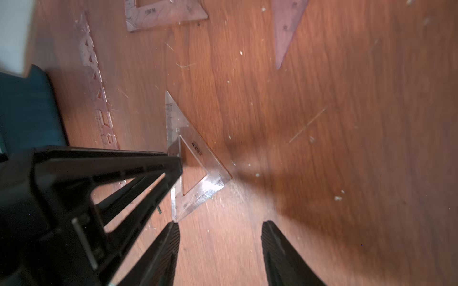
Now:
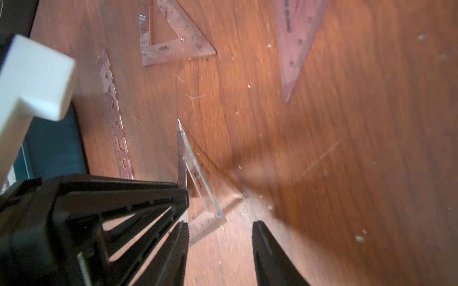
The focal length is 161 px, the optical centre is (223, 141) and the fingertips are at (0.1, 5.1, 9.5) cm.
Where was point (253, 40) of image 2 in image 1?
[247, 3]
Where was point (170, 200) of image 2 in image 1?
[163, 166]
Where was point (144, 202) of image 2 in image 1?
[137, 167]
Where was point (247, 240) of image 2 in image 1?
[235, 208]
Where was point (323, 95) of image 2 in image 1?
[313, 61]
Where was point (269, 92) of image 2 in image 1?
[261, 59]
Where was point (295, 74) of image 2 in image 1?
[288, 39]
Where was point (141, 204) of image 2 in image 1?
[134, 170]
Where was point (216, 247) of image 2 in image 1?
[205, 217]
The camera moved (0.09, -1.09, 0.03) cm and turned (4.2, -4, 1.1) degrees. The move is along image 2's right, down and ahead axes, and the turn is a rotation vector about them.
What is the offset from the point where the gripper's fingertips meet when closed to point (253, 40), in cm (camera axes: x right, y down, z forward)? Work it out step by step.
In image 1: (247, 3)
Lens distortion: small, but non-square pixels can throw off triangulation
Depth by eye ≈ 9.3 cm
Right of the camera ≈ 1.8 cm
Down from the camera ≈ -5.4 cm
Offset = (right, down, depth) - fingertips = (1.8, -5.4, 9.3) - (0.1, 5.1, 9.5) = (1.7, -10.5, -0.2) cm
Is that point where the fingertips would close? no
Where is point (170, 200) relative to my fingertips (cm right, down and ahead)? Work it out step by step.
In image 1: (163, 166)
Lens distortion: small, but non-square pixels can throw off triangulation
Depth by eye ≈ 12.3 cm
Right of the camera ≈ -4.0 cm
Down from the camera ≈ 4.3 cm
Offset = (right, down, depth) - fingertips = (-4.0, 4.3, 12.3) - (0.1, 5.1, 9.5) = (-4.1, -0.8, 2.8) cm
Is that point where the fingertips would close? no
